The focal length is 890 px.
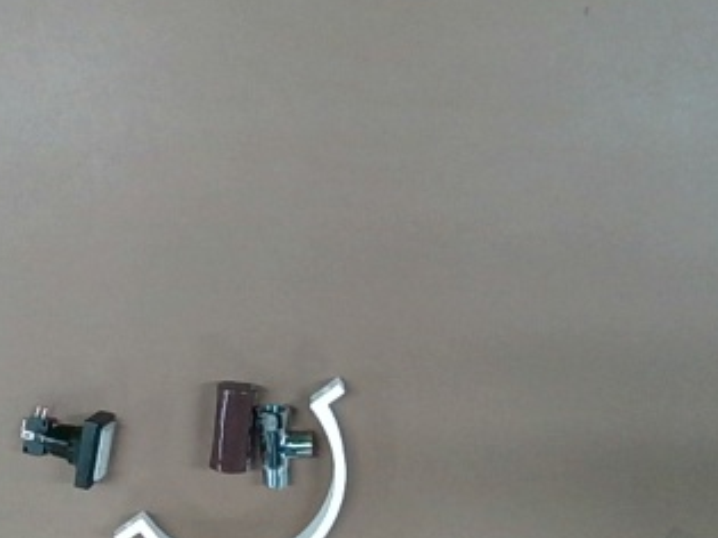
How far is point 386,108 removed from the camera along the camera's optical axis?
625 mm

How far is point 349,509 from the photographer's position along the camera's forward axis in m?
0.65

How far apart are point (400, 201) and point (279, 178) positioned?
0.09 m

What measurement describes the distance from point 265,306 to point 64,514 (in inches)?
8.47

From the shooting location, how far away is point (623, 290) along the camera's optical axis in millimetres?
655

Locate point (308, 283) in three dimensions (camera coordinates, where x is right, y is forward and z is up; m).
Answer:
(-0.037, 0.630, -0.011)

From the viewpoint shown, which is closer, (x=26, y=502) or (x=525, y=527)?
(x=26, y=502)

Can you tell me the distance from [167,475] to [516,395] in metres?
0.26

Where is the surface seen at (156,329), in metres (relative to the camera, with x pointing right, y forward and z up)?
(-0.145, 0.620, -0.043)

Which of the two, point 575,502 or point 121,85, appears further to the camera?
point 575,502

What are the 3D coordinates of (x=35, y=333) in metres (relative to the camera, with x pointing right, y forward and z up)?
(-0.233, 0.611, -0.047)

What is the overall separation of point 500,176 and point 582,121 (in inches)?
2.62

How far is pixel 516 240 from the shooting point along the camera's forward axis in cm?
64.4

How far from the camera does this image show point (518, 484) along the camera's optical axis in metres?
0.66

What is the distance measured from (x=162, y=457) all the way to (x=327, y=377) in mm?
133

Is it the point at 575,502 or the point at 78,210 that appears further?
the point at 575,502

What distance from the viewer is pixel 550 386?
656mm

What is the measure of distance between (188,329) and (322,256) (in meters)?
0.11

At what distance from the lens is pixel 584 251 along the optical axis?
2.132ft

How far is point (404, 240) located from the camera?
63.5 centimetres

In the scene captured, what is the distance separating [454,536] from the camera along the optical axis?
65.8 cm
